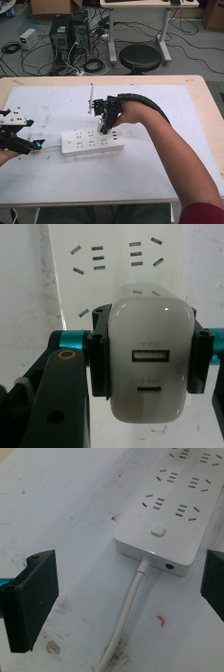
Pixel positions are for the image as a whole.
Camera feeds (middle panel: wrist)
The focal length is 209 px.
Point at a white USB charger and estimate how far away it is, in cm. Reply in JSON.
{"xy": [148, 362], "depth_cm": 8.9}
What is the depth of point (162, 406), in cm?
9.6
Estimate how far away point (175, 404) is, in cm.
9.6
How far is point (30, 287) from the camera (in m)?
0.169
